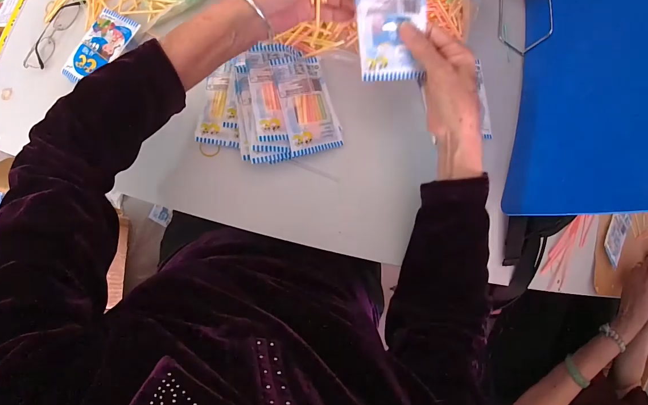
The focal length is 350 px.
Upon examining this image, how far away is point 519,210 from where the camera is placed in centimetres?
41.0

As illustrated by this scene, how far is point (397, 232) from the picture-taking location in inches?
15.87

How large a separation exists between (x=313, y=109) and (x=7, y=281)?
0.323 m

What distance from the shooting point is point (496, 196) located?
1.346 ft

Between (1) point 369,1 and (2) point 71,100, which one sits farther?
(1) point 369,1

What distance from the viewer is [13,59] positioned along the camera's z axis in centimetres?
33.8

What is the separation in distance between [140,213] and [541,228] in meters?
1.037

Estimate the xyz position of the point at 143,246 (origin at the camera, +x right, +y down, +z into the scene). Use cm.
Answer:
(-55.7, 14.9, 98.7)

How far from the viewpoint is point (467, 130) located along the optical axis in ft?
0.949

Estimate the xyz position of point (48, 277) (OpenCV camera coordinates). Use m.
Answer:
(-0.179, 0.058, 0.177)

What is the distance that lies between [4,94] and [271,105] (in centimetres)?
41.5

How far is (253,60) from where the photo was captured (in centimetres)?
33.5

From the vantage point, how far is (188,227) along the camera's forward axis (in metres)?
0.549

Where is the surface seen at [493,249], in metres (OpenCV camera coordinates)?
(0.221, 0.064, 0.411)

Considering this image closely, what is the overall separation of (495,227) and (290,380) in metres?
0.316

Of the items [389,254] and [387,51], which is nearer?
[387,51]

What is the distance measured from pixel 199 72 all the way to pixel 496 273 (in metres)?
0.416

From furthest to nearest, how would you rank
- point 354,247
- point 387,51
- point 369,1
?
point 354,247
point 387,51
point 369,1

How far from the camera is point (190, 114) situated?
369 mm

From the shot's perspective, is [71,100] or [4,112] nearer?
[71,100]

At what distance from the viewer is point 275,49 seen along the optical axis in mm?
350

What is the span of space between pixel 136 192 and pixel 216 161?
102 mm

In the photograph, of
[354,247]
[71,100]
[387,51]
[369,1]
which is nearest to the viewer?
[71,100]
